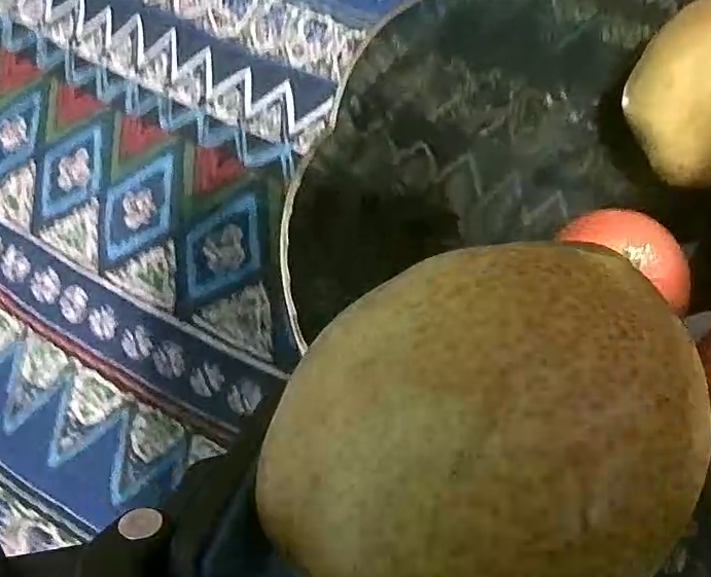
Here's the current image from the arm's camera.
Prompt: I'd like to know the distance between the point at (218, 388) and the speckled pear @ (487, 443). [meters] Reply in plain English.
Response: Straight line: 0.133 m.

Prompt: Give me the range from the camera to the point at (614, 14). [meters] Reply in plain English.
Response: Its depth is about 0.188 m.

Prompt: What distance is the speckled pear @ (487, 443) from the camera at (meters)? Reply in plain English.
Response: 0.073 m from the camera.

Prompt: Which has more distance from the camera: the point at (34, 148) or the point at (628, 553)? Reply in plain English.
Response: It's the point at (34, 148).

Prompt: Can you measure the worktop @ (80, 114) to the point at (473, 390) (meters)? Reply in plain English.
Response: My estimate is 0.203 m.

